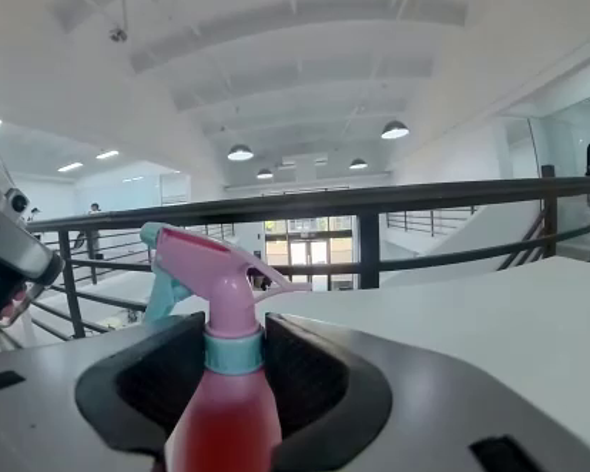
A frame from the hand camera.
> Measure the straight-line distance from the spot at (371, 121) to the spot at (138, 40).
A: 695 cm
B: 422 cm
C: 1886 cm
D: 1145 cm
A
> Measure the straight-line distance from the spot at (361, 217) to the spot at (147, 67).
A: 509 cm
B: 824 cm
A
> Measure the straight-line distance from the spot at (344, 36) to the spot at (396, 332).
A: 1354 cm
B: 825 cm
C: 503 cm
C
